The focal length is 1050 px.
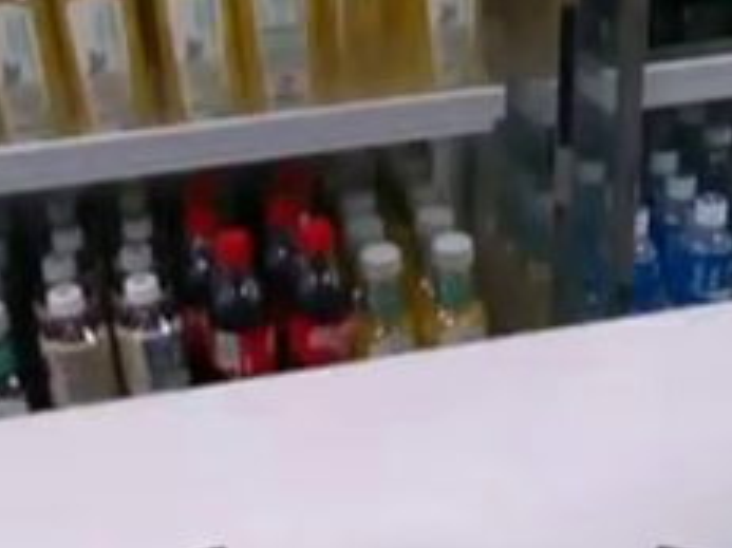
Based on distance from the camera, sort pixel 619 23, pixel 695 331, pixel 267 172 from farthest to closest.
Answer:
1. pixel 267 172
2. pixel 619 23
3. pixel 695 331

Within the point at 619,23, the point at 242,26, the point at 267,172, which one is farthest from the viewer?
the point at 267,172

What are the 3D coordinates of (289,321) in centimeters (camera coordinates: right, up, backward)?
(-7.0, -4.4, -96.5)

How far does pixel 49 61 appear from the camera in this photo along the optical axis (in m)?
0.842

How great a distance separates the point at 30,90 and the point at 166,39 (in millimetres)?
116

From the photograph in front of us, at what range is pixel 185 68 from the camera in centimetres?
86.6

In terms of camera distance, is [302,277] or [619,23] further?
[302,277]

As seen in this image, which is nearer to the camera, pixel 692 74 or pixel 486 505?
pixel 486 505

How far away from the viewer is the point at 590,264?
0.878 m

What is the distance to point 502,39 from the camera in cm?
88.7

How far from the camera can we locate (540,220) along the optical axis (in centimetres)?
90.4

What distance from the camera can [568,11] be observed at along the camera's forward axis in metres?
0.804

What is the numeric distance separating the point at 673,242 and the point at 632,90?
10.75 inches

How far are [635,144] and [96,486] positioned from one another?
1.986ft

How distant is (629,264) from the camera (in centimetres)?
87.5

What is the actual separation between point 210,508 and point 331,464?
0.139ft

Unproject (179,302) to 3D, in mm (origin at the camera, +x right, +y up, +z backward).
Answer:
(-173, -27, -973)

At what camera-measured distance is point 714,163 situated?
1.111m

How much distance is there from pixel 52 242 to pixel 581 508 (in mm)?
814

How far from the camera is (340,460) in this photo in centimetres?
34.5

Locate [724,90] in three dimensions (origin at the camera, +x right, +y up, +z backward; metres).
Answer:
(0.330, 0.169, -0.965)

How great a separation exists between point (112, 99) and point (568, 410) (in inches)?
23.63

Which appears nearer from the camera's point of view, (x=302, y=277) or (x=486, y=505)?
(x=486, y=505)
